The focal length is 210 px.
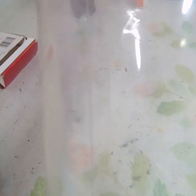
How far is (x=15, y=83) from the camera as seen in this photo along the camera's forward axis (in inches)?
18.11

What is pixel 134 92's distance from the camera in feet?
1.069

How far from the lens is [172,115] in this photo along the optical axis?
29.9cm

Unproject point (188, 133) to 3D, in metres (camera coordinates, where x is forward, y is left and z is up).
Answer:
(0.280, -0.131, -0.048)

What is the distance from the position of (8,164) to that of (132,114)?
196 millimetres

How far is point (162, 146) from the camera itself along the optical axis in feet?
0.936

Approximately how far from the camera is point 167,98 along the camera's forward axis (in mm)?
314

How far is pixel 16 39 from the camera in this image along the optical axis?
0.474 metres

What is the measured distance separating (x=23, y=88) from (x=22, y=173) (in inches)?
6.59

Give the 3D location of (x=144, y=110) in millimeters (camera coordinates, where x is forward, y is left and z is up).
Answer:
(312, -73, -18)

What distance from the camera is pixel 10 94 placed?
443 mm

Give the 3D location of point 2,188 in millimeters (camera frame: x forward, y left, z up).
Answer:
(328, 126, -118)

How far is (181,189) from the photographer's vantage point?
25.2 centimetres

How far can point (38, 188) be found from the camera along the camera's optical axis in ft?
1.035
